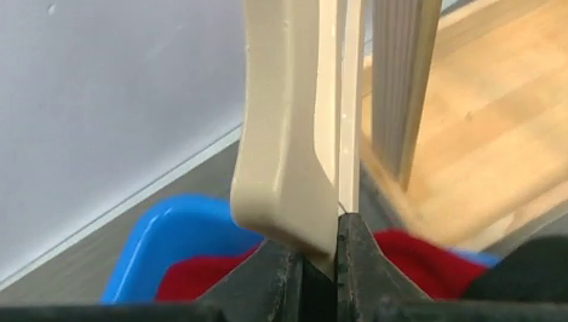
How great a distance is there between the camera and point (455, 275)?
0.326 meters

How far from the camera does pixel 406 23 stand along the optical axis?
0.290m

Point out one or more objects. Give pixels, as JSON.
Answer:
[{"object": "hanger", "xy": [281, 55]}]

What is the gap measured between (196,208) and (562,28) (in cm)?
46.4

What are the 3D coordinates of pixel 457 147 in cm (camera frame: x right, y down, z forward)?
(18.1, -1.5, 53.3)

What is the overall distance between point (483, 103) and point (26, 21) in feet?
1.426

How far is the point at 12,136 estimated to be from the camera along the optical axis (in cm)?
45.4

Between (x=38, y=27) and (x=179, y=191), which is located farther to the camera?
(x=179, y=191)

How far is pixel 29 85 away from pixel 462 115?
410mm

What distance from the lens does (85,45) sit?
432 mm

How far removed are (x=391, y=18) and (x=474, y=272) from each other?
6.62 inches

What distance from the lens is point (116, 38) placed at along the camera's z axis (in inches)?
17.44

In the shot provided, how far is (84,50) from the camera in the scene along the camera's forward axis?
43.5 cm

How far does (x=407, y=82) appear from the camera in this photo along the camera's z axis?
0.335 metres

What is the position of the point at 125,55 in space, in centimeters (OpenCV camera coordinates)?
(-13.4, -9.1, 46.0)

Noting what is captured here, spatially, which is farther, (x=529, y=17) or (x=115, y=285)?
(x=529, y=17)

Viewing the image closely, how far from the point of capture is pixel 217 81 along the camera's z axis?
1.782ft
